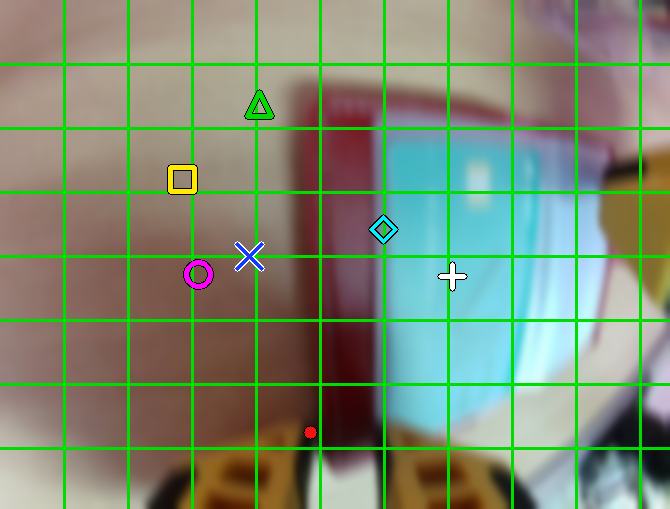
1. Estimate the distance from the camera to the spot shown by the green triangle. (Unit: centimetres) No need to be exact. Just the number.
7
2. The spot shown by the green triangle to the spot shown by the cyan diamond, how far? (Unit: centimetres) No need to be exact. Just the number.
4
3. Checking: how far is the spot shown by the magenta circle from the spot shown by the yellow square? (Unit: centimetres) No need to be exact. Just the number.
2
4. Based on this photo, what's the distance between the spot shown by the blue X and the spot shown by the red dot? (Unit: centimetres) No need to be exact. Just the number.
5
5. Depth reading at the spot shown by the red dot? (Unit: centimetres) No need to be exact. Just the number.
9
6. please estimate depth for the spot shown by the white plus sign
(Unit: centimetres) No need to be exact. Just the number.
9
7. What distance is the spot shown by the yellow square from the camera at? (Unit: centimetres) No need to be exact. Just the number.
7
